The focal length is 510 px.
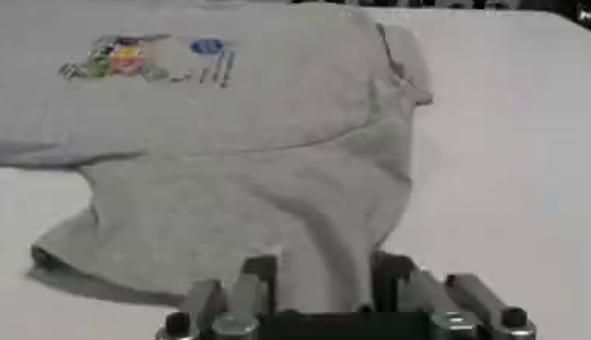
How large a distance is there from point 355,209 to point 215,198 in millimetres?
78

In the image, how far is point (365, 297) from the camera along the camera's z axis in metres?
0.219

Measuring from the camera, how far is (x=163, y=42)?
53.7 centimetres

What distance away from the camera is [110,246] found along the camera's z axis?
250 millimetres

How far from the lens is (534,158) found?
33.5 cm

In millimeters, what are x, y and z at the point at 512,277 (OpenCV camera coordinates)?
(101, 50, 234)

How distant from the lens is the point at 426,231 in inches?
10.43

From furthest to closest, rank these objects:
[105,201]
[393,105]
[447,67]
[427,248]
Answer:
[447,67], [393,105], [105,201], [427,248]

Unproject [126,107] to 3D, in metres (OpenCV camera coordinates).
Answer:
(-0.126, -0.047, 0.387)

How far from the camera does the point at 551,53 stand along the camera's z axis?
0.547m

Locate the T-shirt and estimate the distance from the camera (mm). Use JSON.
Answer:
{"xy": [234, 161], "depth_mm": 326}

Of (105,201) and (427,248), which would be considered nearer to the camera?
(427,248)

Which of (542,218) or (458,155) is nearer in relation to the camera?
(542,218)

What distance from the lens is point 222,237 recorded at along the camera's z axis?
0.258 m

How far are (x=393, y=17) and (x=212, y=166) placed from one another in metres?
0.436

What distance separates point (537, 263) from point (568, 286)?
1.8cm

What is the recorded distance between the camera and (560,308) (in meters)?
0.217

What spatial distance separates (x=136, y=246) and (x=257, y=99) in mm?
197
